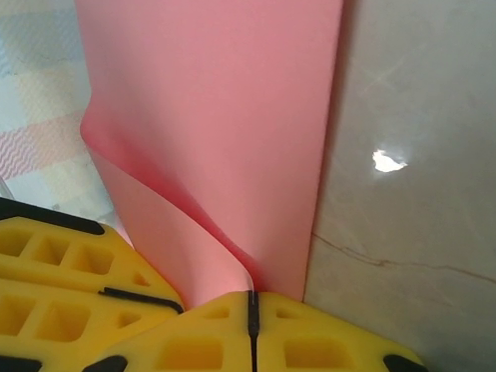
Up or down in image to aim the fingers at the pink sheet at pixel 209,21: Up
